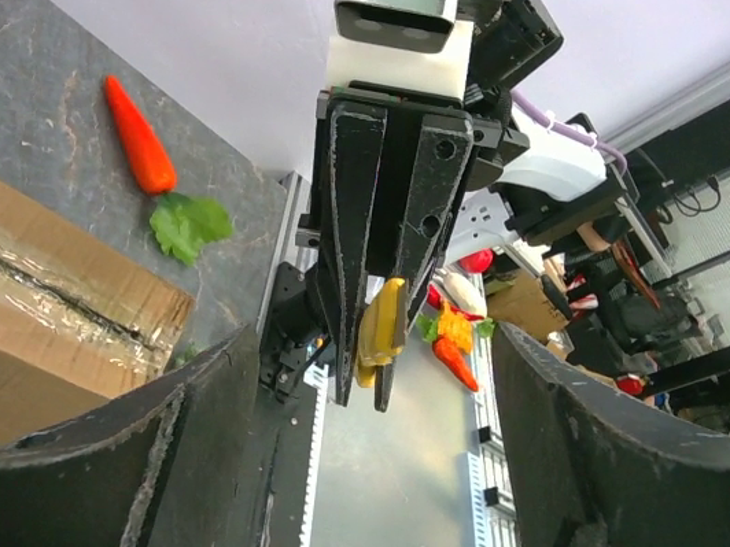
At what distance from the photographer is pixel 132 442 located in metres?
0.067

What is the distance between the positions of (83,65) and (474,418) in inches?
33.31

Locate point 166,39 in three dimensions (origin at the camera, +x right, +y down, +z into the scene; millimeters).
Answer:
(-281, -333, 756)

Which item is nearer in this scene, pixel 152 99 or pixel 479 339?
pixel 152 99

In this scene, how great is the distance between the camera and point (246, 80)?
0.801 m

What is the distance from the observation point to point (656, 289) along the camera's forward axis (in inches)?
138.38

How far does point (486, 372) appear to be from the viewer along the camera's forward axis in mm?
130

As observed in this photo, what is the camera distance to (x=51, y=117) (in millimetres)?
609

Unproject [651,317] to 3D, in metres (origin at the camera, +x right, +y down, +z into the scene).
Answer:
(1.919, 0.295, 3.544)

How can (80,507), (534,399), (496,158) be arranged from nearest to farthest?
(80,507) < (534,399) < (496,158)

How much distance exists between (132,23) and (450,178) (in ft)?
2.304

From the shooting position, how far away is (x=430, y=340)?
1.000 m

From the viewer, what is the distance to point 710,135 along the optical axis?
953 mm

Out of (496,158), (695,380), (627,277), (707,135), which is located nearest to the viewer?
(496,158)

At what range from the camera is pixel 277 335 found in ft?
2.330

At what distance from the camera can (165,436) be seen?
2.92 inches

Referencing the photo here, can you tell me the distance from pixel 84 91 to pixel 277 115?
0.913 feet

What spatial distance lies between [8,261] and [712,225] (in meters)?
4.553

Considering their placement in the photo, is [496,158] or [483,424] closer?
[496,158]

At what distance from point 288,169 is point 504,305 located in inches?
69.61

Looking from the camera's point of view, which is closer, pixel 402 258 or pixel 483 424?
pixel 402 258

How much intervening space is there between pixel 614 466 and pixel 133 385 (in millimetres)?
395

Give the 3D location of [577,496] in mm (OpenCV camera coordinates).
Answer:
(29, 30, 72)
